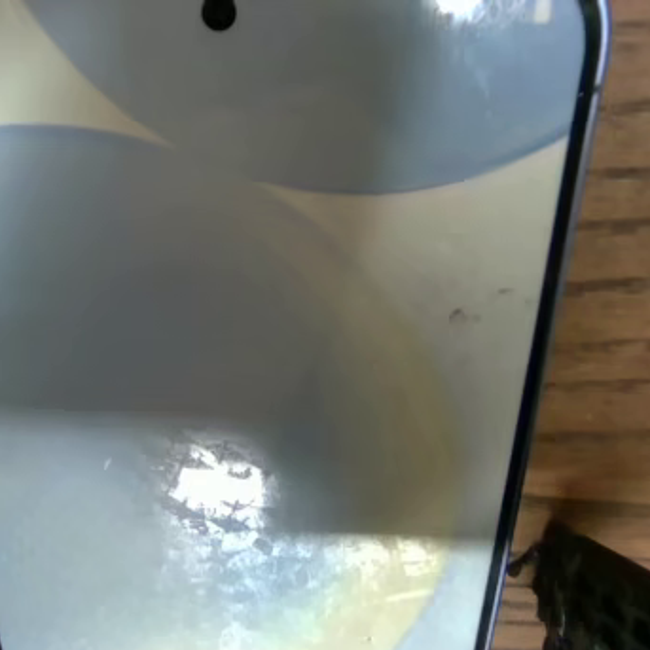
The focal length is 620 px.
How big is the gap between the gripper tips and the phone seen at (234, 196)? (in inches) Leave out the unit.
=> 2.3
